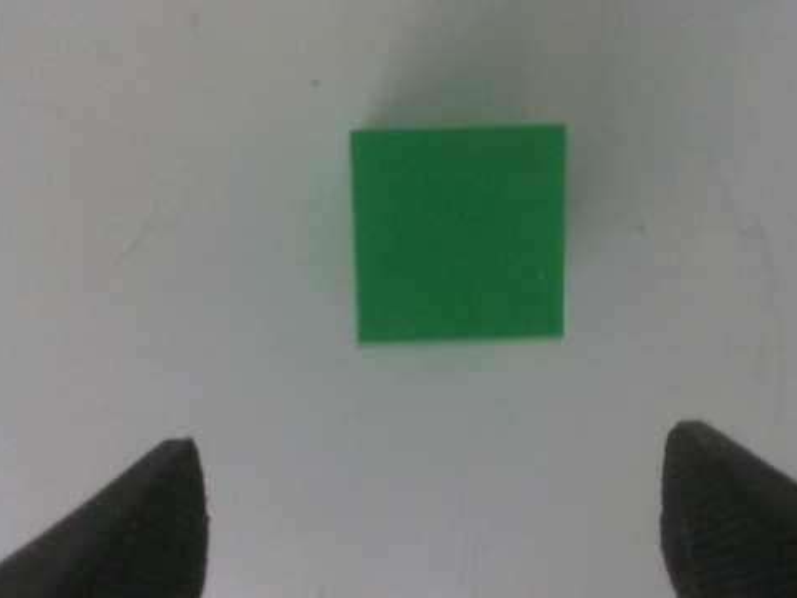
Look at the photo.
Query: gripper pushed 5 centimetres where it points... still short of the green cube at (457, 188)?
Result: Yes
